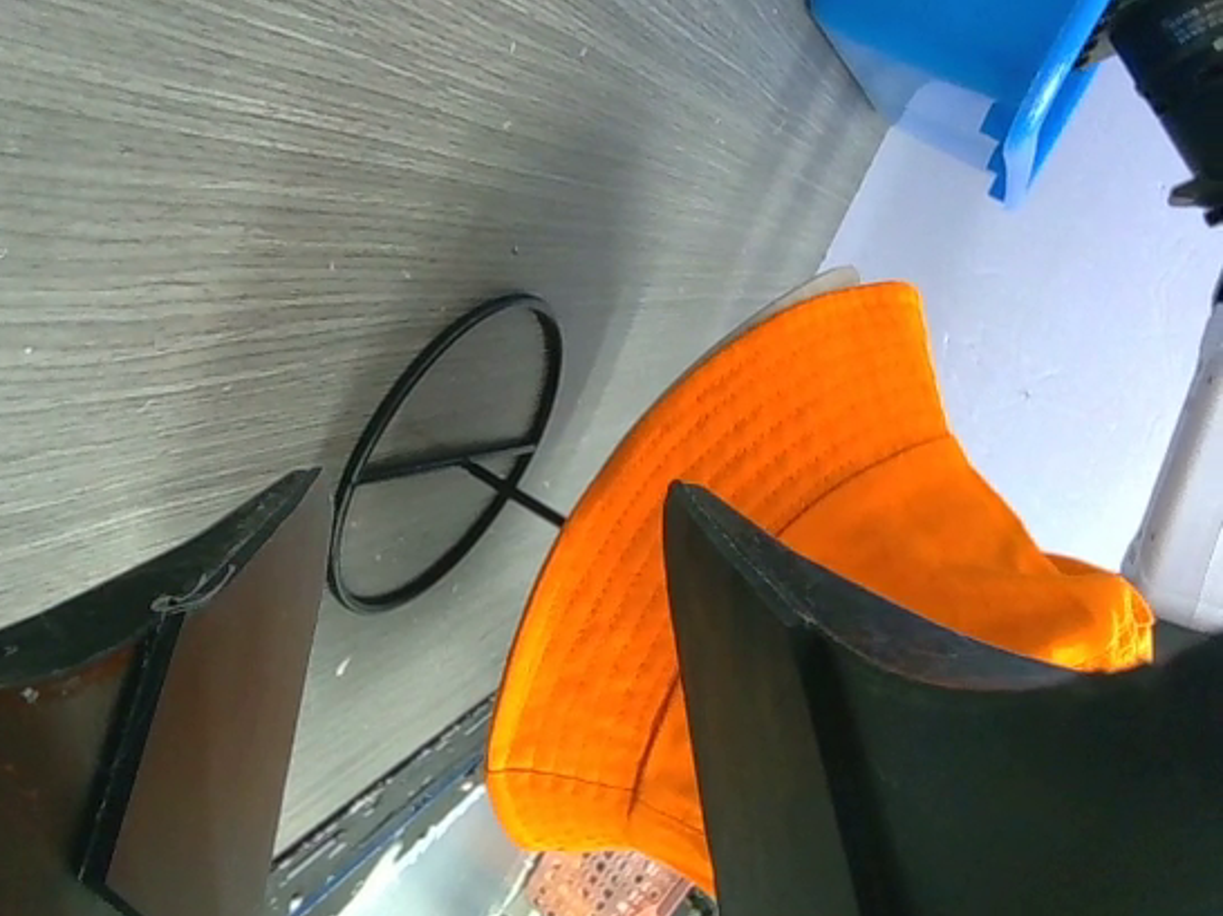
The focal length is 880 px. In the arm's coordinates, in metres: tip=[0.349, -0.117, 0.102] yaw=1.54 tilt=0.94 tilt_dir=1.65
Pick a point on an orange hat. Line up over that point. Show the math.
Orange hat: at (811, 424)
Where the gripper would land: (146, 281)
Error right in the picture ≈ 0.119 m
Error up in the picture ≈ -0.070 m
Picture right, in the arm's axes = (cos(yaw), sin(yaw)) = (cos(1.54), sin(1.54)) = (0.031, 1.000)
Picture up, in the arm's axes = (-sin(yaw), cos(yaw)) = (-1.000, 0.031)
Move = error right * picture right + error up * picture up = 0.119 * (0.031, 1.000) + (-0.070) * (-1.000, 0.031) = (0.074, 0.117) m
Target = tip + move = (0.349, -0.117) + (0.074, 0.117) = (0.423, 0.000) m
Length of the move = sqrt(0.074^2 + 0.117^2) = 0.138 m
Lined up already (within 0.02 m)? 0.138 >= 0.02, so no
